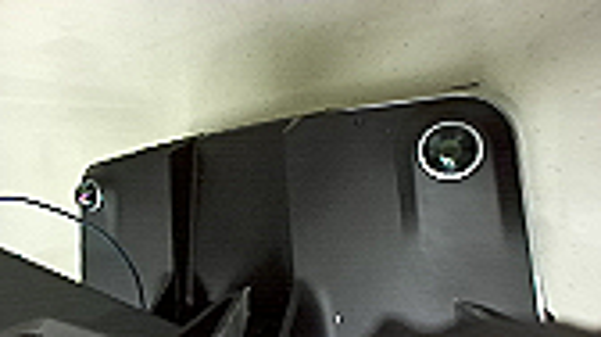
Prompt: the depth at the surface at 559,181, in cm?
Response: 48.1 centimetres

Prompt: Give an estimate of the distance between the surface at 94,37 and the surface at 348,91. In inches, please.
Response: 30.2 inches

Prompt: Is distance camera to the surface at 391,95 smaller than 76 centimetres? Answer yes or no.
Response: yes

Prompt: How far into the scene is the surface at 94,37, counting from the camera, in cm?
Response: 91.1 centimetres

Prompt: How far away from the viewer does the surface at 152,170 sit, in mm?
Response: 478 millimetres

